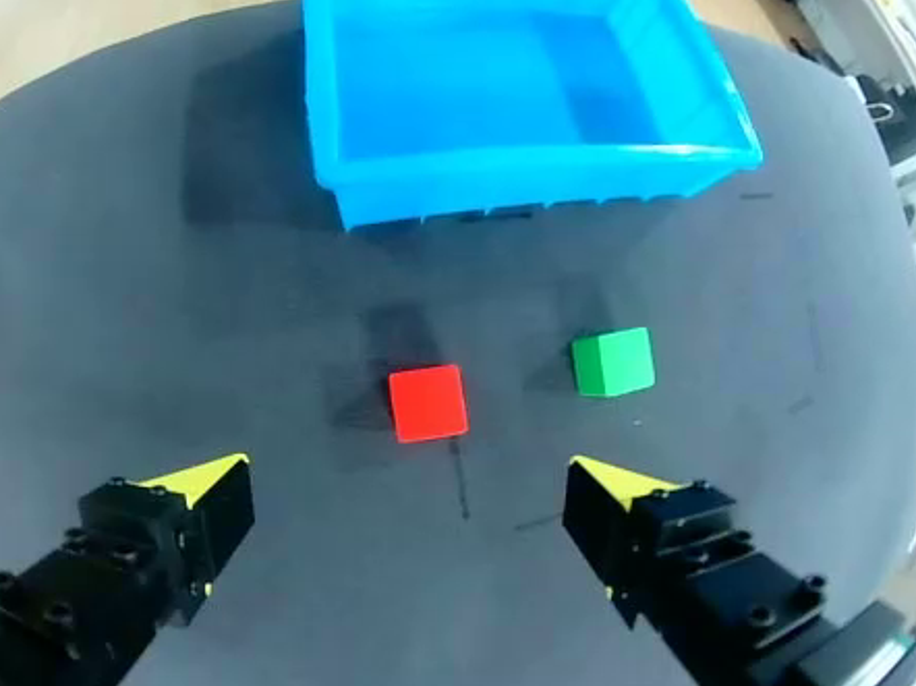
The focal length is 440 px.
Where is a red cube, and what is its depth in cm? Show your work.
Location: (430, 405)
Opposite edges: (390, 409), (464, 399)
Apparent size = sqrt((464 - 390)**2 + (409 - 399)**2) = 75 px
True size ~ 3.1 cm
Depth = focal length * true size / apparent size = 440 * 3.1 / 75 = 18.2 cm
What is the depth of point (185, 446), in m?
0.189
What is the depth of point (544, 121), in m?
0.232
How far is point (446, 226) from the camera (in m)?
0.218
